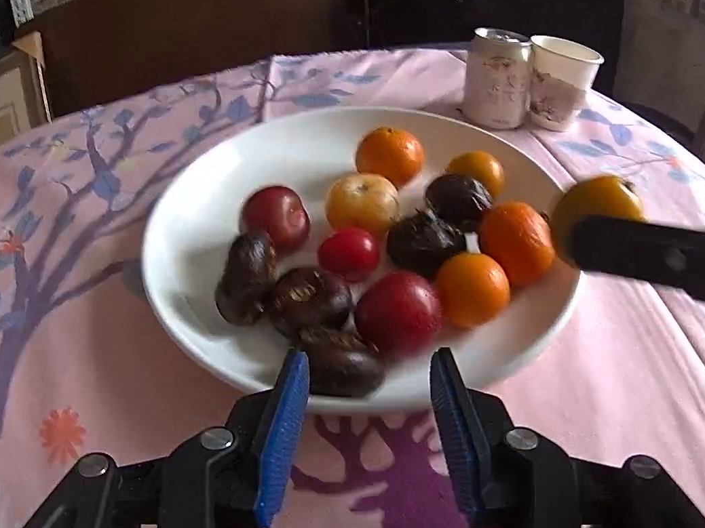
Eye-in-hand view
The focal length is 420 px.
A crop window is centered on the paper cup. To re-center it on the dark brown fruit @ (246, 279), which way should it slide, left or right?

Left

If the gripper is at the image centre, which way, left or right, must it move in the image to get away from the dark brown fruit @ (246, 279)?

Right

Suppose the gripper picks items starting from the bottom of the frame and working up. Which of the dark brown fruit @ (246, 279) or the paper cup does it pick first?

The dark brown fruit

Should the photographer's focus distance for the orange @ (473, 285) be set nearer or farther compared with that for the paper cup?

Nearer

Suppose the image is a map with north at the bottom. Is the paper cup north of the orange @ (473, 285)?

No

